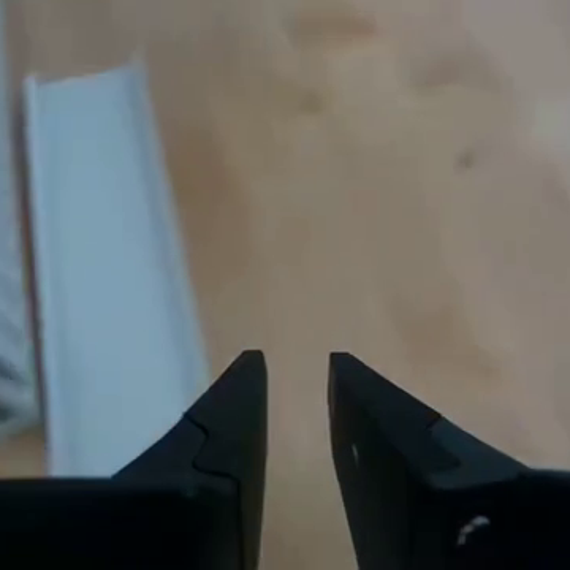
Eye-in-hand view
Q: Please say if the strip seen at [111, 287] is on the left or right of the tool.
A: left
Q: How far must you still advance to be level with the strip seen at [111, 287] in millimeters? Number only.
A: 87
